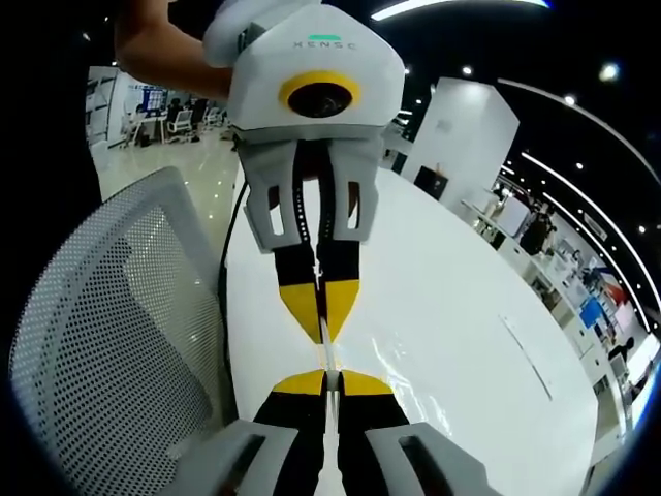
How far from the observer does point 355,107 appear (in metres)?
0.078

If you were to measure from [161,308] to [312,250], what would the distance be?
18.5 centimetres

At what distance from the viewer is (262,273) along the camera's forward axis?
31.3 centimetres

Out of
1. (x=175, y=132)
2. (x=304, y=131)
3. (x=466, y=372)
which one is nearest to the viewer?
(x=304, y=131)

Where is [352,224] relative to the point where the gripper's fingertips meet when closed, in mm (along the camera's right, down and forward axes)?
(2, -79, 5)

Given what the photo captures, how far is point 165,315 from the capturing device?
18.3 cm

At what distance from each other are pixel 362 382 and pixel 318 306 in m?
0.064

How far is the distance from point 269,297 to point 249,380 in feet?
0.394

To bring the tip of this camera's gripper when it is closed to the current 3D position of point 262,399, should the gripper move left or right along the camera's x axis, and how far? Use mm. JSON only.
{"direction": "left", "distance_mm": 76}

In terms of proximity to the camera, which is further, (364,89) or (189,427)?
(189,427)

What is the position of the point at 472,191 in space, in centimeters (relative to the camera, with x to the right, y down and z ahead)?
(168.1, -84.9, 209.3)

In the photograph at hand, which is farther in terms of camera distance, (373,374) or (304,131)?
(373,374)

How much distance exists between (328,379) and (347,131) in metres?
0.127

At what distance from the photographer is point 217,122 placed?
353.6 cm

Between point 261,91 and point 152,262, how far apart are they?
21.6 centimetres

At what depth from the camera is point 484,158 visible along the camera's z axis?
187.0 centimetres

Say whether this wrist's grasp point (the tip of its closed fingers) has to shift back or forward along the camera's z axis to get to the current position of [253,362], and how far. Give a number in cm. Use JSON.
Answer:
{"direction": "forward", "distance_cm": 7.6}

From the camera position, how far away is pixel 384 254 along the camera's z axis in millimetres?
475

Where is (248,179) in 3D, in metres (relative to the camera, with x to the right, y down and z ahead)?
(-0.049, -0.050, 0.118)

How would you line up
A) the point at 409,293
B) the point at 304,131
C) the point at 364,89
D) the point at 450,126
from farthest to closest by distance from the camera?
the point at 450,126, the point at 409,293, the point at 304,131, the point at 364,89

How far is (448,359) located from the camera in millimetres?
284

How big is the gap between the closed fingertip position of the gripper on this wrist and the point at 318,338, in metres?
0.027

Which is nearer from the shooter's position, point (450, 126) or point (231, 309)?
point (231, 309)

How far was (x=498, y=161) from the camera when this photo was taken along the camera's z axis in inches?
74.36

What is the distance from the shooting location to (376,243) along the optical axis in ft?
1.653

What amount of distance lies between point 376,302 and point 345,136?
27.8 cm

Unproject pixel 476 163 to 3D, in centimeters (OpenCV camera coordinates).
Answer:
(168.6, -115.0, 191.6)
